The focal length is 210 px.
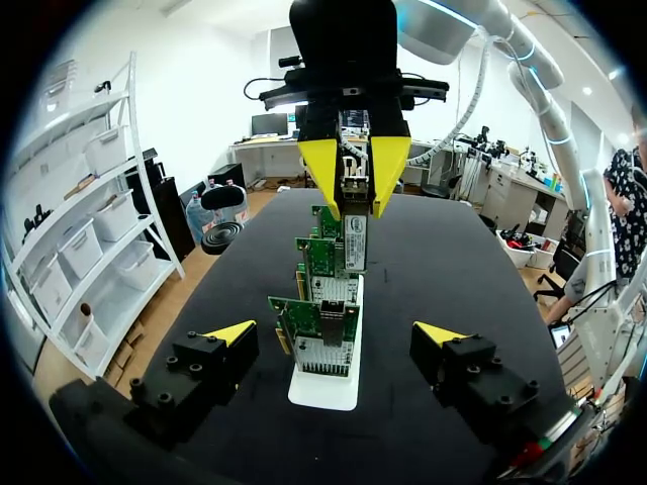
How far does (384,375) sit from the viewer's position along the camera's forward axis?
8.94 inches

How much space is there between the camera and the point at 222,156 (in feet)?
7.727

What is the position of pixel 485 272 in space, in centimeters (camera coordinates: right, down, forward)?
(32.8, 5.4, 37.0)

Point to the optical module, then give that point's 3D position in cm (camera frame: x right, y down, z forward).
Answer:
(354, 244), at (1.1, -0.2, 11.3)

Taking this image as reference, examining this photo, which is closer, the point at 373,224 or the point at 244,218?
the point at 373,224

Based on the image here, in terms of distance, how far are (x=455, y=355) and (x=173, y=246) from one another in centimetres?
200.0

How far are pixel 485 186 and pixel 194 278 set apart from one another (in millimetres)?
2950

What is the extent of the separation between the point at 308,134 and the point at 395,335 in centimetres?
27.4

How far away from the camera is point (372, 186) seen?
3.58 inches

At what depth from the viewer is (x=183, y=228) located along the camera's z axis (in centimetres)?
156.0

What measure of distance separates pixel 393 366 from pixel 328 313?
17.5 cm

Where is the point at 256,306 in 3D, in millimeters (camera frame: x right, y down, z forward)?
(-124, 96, 318)

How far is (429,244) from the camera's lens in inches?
17.97

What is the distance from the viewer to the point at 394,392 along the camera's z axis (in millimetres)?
206

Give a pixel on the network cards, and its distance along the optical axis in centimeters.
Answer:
(320, 337), 16.0 centimeters

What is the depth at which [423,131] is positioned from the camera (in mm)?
2417

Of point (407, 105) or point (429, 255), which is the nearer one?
point (407, 105)

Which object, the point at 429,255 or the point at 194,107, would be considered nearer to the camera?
the point at 429,255

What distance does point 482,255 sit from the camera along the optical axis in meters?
0.419
